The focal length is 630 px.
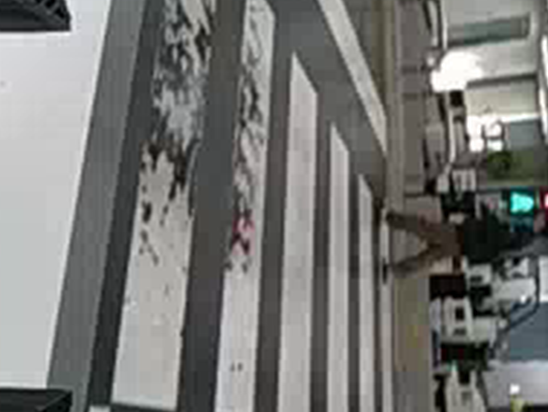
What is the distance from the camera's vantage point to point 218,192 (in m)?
2.783

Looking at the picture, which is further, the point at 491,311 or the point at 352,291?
the point at 491,311

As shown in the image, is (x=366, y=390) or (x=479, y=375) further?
(x=479, y=375)

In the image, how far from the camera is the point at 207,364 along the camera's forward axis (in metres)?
2.531

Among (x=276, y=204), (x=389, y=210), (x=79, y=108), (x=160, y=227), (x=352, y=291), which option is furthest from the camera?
(x=389, y=210)

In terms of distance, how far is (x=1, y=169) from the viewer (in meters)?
0.528

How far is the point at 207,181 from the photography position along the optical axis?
8.810ft

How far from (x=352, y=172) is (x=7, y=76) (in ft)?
15.985

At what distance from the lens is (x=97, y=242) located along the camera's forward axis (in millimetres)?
1882

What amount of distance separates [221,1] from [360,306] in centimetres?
300.3

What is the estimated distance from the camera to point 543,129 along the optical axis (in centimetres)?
810.6

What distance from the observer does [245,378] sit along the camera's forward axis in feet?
9.346

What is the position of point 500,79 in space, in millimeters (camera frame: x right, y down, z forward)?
(3052, -1701, 8364)

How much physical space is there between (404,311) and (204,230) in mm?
4806

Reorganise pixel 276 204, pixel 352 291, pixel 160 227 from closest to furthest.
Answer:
pixel 160 227 → pixel 276 204 → pixel 352 291

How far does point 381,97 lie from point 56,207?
21.659 feet

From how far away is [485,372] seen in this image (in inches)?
307.77

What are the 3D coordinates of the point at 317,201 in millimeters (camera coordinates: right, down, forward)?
(298, -28, 4281)

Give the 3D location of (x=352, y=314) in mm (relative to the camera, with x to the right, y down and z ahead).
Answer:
(611, 847, 4877)

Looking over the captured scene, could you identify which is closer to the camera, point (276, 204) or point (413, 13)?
point (276, 204)

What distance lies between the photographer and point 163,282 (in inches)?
88.93

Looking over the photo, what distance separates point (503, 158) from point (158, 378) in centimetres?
702.0

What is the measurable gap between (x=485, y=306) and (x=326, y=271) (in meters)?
4.511
